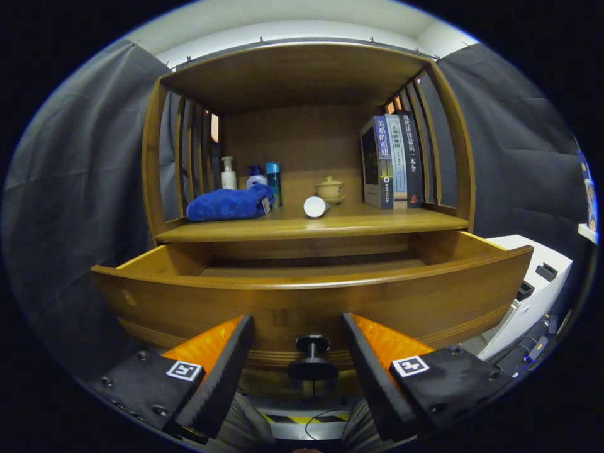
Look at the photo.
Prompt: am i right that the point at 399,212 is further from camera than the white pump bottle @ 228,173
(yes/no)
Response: no

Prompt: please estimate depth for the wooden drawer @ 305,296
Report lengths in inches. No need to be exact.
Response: 5 inches

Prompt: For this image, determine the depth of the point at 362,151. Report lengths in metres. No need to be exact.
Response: 0.56 metres

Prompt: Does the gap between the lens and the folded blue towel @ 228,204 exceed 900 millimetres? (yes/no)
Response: no

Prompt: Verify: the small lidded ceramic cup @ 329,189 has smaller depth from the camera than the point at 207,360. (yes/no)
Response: no

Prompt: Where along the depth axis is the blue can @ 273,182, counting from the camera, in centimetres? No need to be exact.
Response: 57 centimetres

